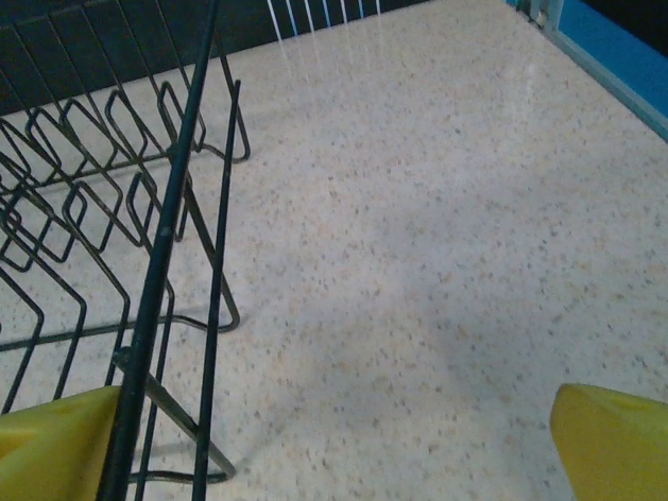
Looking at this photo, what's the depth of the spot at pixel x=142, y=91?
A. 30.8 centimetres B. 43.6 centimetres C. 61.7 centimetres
B.
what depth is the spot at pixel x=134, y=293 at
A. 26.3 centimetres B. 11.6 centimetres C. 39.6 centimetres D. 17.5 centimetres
A.
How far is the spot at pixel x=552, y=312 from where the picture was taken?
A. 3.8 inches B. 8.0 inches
B.
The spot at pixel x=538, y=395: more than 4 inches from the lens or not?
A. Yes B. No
A.
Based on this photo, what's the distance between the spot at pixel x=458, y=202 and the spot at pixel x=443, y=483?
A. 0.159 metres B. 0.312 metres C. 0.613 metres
A.
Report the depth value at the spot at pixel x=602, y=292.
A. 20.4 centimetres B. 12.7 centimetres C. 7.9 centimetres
A.
